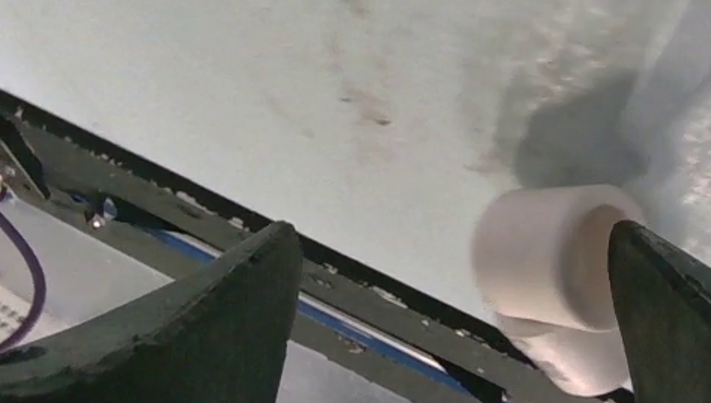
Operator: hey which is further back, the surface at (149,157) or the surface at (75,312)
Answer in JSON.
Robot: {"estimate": "surface at (75,312)"}
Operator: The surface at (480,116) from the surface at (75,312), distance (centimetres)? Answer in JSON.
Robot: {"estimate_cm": 65}
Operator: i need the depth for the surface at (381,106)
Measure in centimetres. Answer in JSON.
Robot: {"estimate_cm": 18}
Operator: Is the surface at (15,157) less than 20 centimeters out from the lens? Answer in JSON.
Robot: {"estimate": false}
